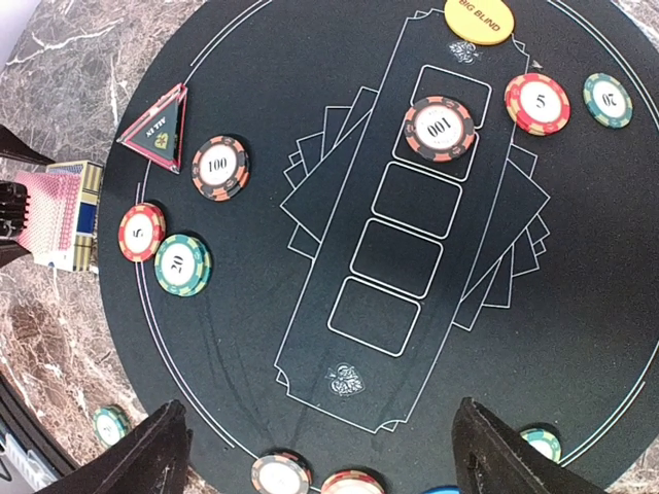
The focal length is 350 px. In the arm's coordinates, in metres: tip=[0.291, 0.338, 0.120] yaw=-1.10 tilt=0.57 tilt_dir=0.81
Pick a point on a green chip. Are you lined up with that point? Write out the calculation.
Green chip: pixel (548, 445)
Going straight down, the gripper lands at: (359, 354)
Error right in the picture: about 0.119 m
Error up in the picture: about -0.061 m
Picture right, in the arm's axes = (cos(yaw), sin(yaw)) = (cos(-1.10), sin(-1.10)) = (0.454, -0.891)
Picture up, in the arm's axes = (-sin(yaw), cos(yaw)) = (0.891, 0.454)
Move = error right * picture right + error up * picture up = 0.119 * (0.454, -0.891) + (-0.061) * (0.891, 0.454) = (0.000, -0.134) m
Target = tip + move = (0.291, 0.338) + (0.000, -0.134) = (0.291, 0.204) m
Distance to move = sqrt(0.000^2 + (-0.134)^2) = 0.134 m
Lined up (within 0.02 m)? 0.134 >= 0.02, so no
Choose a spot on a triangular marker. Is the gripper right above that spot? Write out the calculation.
Triangular marker: pixel (154, 136)
Going straight down, the gripper lands at: (359, 354)
Error right in the picture: about -0.146 m
Error up in the picture: about 0.146 m
Picture right, in the arm's axes = (cos(yaw), sin(yaw)) = (cos(-1.10), sin(-1.10)) = (0.454, -0.891)
Picture up, in the arm's axes = (-sin(yaw), cos(yaw)) = (0.891, 0.454)
Move = error right * picture right + error up * picture up = -0.146 * (0.454, -0.891) + 0.146 * (0.891, 0.454) = (0.064, 0.196) m
Target = tip + move = (0.291, 0.338) + (0.064, 0.196) = (0.355, 0.534) m
Distance to move = sqrt(0.064^2 + 0.196^2) = 0.206 m
Lined up (within 0.02 m)? 0.206 >= 0.02, so no
